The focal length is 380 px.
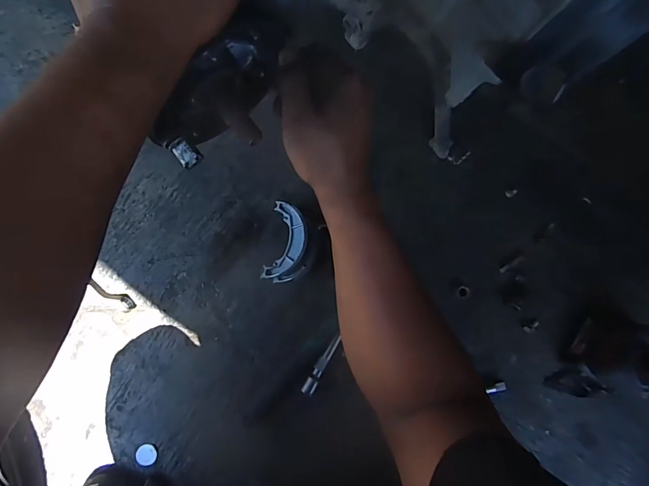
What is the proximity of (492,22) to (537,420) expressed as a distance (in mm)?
591

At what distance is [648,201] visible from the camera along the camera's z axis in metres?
0.703

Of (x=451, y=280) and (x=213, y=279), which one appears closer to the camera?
(x=213, y=279)

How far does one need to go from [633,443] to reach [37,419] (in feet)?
3.026

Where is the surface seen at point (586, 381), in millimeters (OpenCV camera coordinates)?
(414, 222, 663)

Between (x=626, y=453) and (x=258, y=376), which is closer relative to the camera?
(x=258, y=376)

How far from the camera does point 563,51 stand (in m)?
0.368

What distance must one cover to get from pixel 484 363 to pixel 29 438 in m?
0.680

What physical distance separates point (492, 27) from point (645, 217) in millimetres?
508

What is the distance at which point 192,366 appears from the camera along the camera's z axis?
1.835 feet

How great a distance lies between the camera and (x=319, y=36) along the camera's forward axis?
65.2 centimetres

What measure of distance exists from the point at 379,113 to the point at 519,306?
0.386 metres

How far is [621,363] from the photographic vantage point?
0.599 meters

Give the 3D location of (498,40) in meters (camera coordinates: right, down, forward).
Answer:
(0.170, -0.203, 0.402)

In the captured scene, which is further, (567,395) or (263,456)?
(567,395)

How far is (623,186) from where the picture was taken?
27.88 inches

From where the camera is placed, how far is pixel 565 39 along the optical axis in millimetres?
362

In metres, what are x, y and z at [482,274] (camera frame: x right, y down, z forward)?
(0.255, 0.052, 0.660)

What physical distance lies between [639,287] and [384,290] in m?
0.614

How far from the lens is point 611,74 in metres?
0.732

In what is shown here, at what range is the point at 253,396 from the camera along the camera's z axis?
570mm
